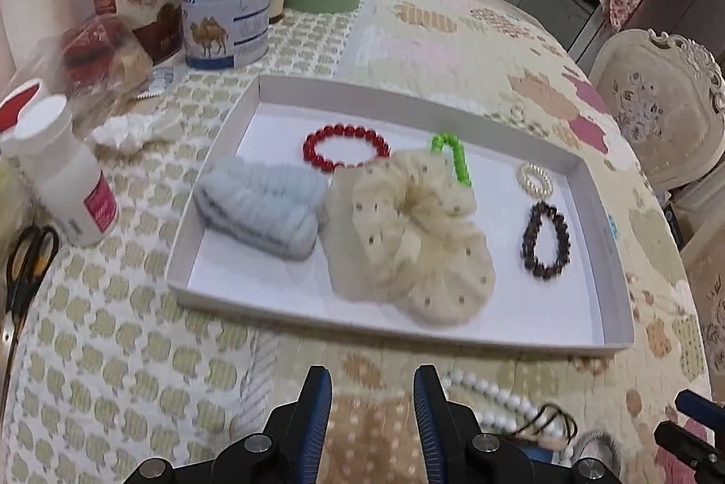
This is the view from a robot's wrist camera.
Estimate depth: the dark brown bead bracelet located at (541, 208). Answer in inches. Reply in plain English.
It's 11.4 in away.

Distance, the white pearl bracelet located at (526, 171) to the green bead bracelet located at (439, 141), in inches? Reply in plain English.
About 3.7 in.

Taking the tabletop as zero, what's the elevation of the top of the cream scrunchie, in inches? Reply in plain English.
It reaches 1.7 in.

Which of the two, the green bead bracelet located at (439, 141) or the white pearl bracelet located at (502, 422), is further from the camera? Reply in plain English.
My answer is the green bead bracelet.

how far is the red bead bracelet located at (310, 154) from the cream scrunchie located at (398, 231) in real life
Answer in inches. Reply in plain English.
Best guess: 4.2 in.

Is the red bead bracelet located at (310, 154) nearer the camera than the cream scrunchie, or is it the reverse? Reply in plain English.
The nearer one is the cream scrunchie.

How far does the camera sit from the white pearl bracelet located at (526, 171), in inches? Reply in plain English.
Approximately 12.4 in.

